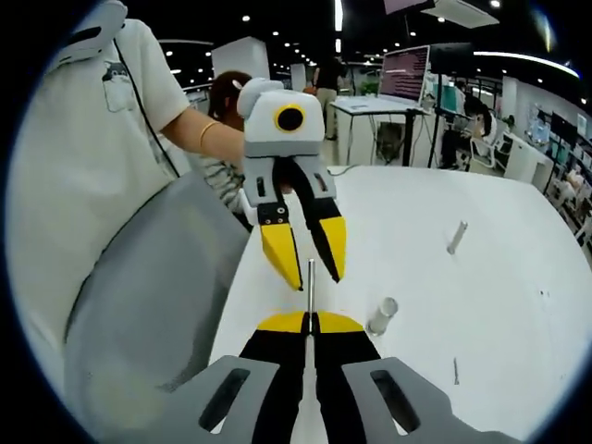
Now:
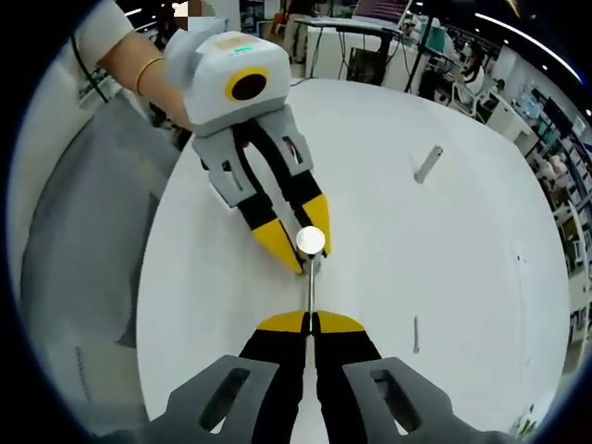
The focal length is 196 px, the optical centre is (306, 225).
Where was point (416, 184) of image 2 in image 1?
[448, 255]
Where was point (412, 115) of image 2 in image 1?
[440, 190]
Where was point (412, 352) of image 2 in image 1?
[452, 384]
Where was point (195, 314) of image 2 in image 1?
hidden
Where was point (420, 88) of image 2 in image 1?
[442, 151]
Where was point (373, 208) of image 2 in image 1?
[417, 281]
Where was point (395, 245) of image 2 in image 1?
[436, 307]
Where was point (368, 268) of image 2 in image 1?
[416, 327]
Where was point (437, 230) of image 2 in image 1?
[467, 290]
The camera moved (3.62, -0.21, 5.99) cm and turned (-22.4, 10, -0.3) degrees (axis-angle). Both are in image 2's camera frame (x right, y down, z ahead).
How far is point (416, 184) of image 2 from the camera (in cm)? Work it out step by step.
Match in image 1: (448, 255)
Lens distortion: too large to triangulate
Depth by eye ≈ 23.9 cm
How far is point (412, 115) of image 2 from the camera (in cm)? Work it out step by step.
Match in image 1: (440, 190)
Lens distortion: too large to triangulate
Depth by eye ≈ 33.6 cm
